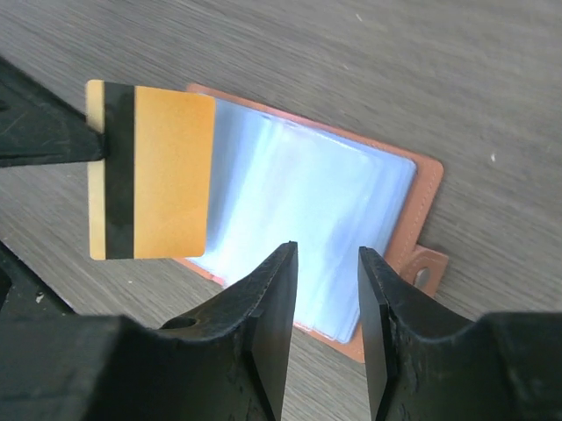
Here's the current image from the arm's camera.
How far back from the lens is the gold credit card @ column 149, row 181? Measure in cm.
18.1 centimeters or so.

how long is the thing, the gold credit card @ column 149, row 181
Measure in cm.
8.3 centimeters end to end.

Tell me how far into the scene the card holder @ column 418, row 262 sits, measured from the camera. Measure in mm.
The camera is 178 millimeters from the card holder @ column 418, row 262.

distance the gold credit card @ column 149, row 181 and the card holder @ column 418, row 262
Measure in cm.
They're about 13.4 centimeters apart.

